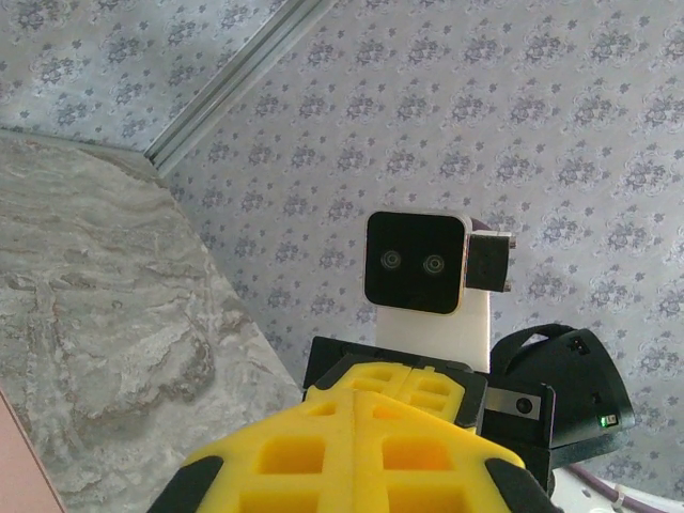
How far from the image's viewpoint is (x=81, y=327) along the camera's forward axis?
466mm

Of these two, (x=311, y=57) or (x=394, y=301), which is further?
(x=311, y=57)

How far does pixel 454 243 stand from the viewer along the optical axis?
0.548 ft

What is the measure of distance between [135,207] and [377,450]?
0.690m

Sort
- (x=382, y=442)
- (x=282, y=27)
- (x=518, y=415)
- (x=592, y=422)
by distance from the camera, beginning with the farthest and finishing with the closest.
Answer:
(x=282, y=27) → (x=592, y=422) → (x=518, y=415) → (x=382, y=442)

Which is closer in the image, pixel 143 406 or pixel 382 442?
pixel 382 442

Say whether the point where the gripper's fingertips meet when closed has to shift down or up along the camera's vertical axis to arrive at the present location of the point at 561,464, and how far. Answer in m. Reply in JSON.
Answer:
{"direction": "down", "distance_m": 0.085}

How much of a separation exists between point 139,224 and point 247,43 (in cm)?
35.9

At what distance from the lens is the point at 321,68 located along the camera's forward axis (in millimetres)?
715

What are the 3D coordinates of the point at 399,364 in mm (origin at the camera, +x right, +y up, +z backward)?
(19, -40, -155)

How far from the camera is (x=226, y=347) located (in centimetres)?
63.5

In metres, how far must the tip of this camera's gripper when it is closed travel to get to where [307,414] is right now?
0.018

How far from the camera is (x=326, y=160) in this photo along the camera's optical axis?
72.8 cm

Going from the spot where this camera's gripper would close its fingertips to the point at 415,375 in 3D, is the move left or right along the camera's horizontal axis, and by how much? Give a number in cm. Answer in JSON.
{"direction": "right", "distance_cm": 2.2}

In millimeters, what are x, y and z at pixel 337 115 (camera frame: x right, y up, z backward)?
(-17, 241, -715)

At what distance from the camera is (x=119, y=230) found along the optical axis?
1.969 ft

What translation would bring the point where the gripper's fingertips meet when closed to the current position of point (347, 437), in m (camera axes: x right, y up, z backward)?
(-0.001, 0.005, 0.024)

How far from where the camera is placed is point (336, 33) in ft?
2.300

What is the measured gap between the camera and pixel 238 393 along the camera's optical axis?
59.9 cm

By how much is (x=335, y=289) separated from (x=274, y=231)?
156 mm

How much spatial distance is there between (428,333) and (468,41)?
60.7 centimetres

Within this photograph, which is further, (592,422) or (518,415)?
(592,422)

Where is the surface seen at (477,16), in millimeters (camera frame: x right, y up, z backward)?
(198, 366, -632)

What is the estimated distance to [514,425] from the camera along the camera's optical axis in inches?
6.55

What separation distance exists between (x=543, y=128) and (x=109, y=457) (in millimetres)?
686

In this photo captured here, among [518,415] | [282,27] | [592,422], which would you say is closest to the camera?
[518,415]

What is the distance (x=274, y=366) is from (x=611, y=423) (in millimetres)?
562
